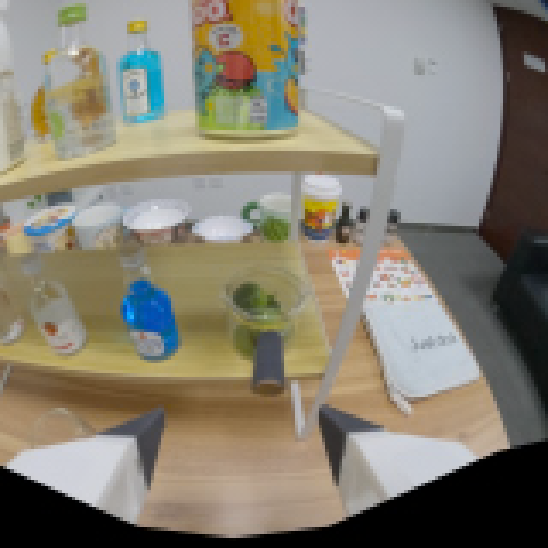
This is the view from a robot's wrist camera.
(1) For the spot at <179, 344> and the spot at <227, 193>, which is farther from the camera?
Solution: the spot at <227, 193>
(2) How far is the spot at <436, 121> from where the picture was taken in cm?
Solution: 180.3 cm
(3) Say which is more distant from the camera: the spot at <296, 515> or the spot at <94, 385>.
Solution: the spot at <94, 385>
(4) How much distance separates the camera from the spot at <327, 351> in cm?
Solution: 25.0 cm
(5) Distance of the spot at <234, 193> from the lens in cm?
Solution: 204.1 cm
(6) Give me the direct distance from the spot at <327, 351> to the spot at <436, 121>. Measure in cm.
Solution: 232.0 cm
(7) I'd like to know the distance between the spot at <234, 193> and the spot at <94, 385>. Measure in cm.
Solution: 183.7 cm
